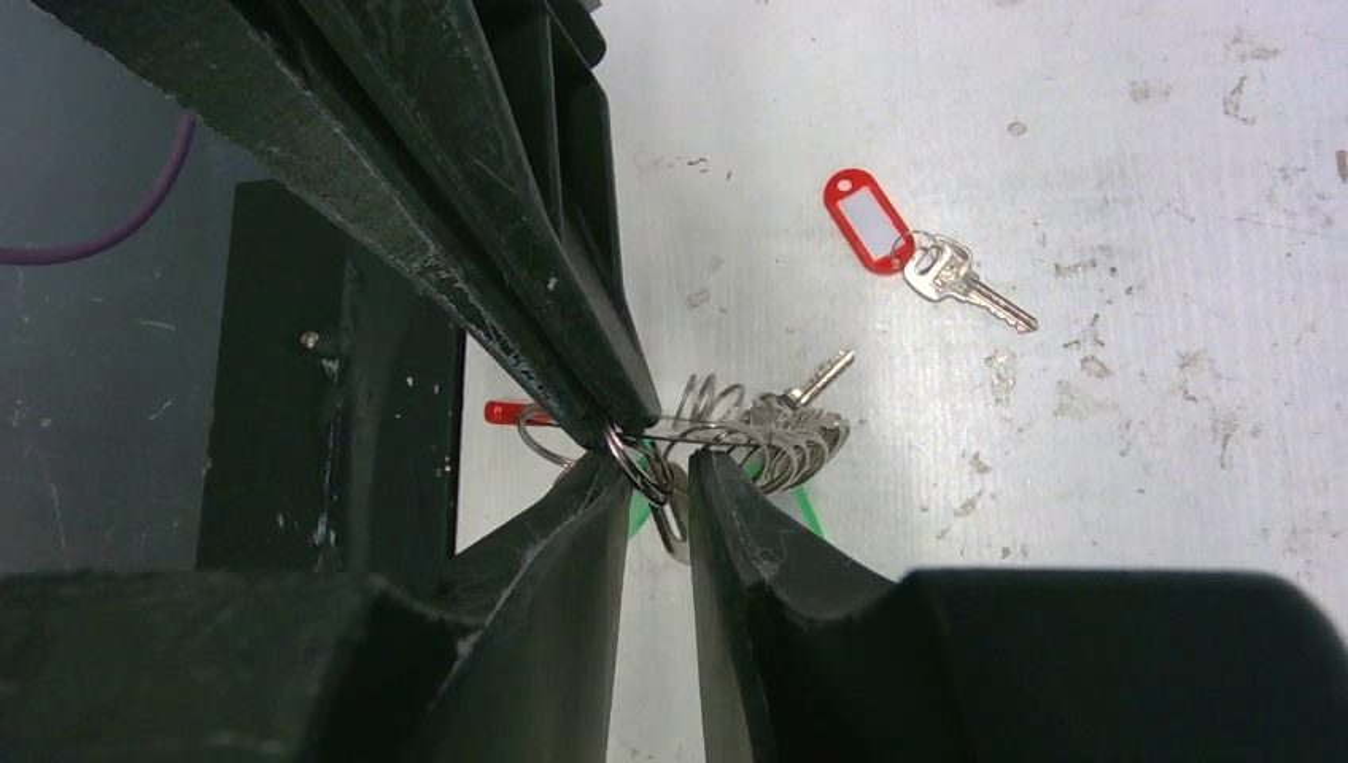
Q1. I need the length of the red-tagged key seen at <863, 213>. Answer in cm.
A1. Roughly 4.9 cm at its longest.

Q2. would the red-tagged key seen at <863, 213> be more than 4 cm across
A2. No.

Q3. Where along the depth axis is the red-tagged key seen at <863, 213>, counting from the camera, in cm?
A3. Roughly 28.2 cm.

